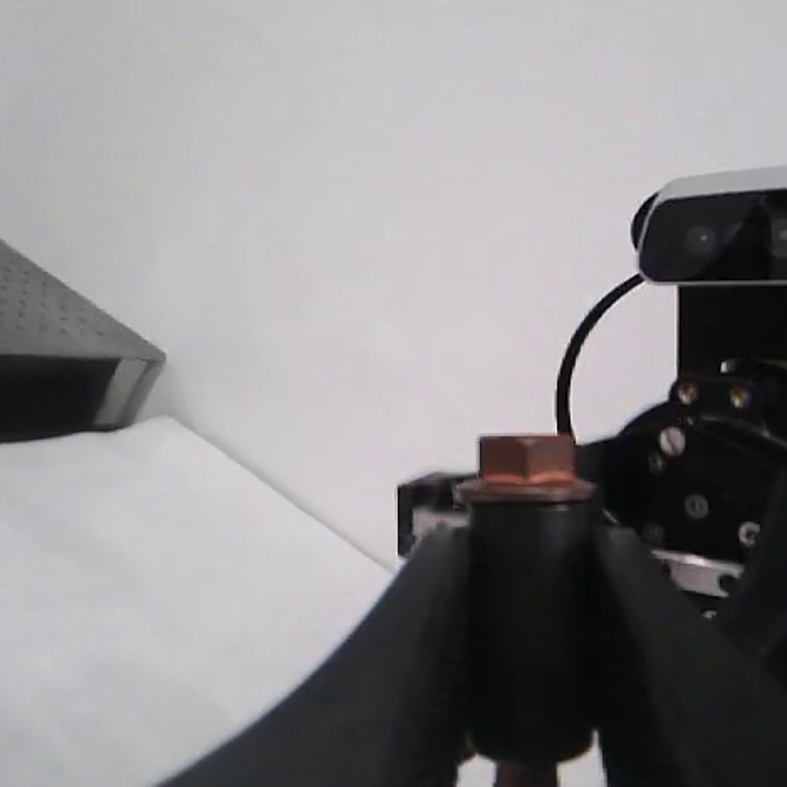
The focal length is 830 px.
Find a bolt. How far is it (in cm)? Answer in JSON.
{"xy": [526, 463], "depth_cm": 11.2}
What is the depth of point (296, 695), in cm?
7.5
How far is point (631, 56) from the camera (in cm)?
72.8
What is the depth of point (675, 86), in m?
0.720
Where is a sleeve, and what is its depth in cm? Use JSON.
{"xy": [526, 588], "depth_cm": 10.3}
